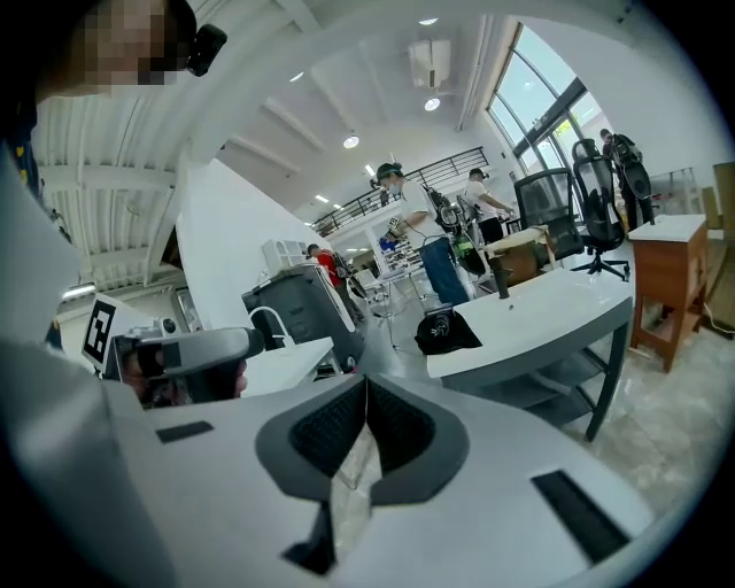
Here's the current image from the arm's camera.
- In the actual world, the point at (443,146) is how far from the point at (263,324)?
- ~7.25 m.
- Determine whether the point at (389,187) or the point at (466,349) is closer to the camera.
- The point at (466,349).
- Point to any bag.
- (445,332)
